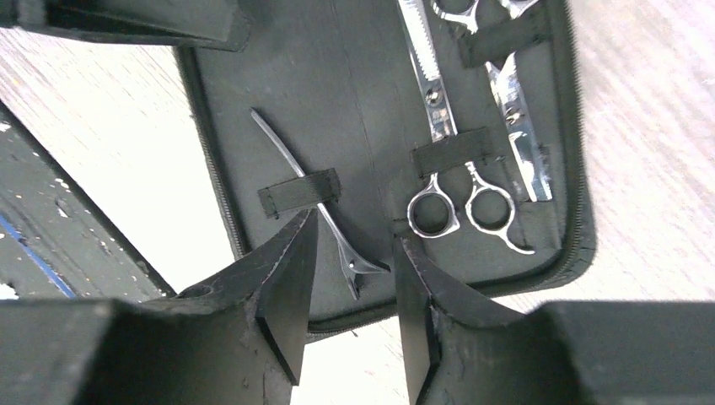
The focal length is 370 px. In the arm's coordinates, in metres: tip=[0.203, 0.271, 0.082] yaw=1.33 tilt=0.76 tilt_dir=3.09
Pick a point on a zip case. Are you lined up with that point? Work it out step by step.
Zip case: pixel (321, 71)
Spot straight below the gripper: (372, 218)
Gap right in the picture ≈ -0.029 m
Gap up in the picture ≈ 0.081 m
Picture right, in the arm's axes = (cos(yaw), sin(yaw)) = (cos(1.33), sin(1.33)) = (0.238, 0.971)
Picture up, in the arm's axes = (-sin(yaw), cos(yaw)) = (-0.971, 0.238)
Move = gap right · picture right + gap up · picture up = -0.029 · (0.238, 0.971) + 0.081 · (-0.971, 0.238) = (-0.086, -0.009) m
New position = tip + move = (0.203, 0.271) + (-0.086, -0.009) = (0.117, 0.262) m
Length of the move = √((-0.086)² + (-0.009)²) = 0.086 m
Lined up (within 0.02 m)? 0.086 ≥ 0.02, so no
